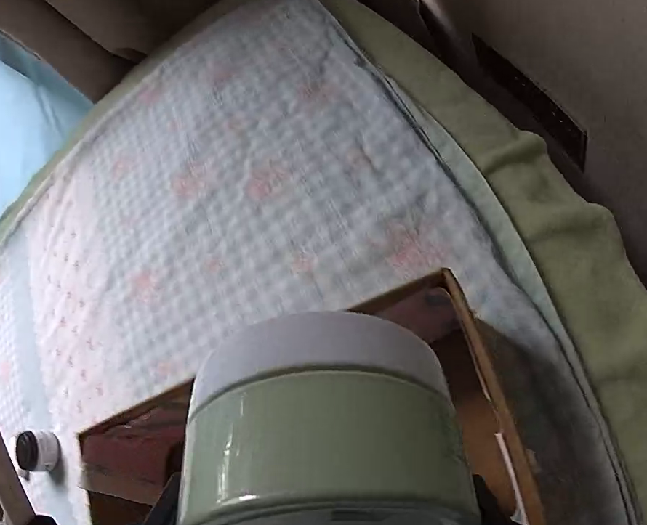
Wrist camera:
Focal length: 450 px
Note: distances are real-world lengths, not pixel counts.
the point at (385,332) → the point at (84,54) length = 74.6 cm
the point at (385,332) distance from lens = 9.7 cm
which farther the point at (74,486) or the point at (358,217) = the point at (74,486)
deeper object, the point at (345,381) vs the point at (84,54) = the point at (84,54)
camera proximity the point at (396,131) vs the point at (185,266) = the point at (396,131)
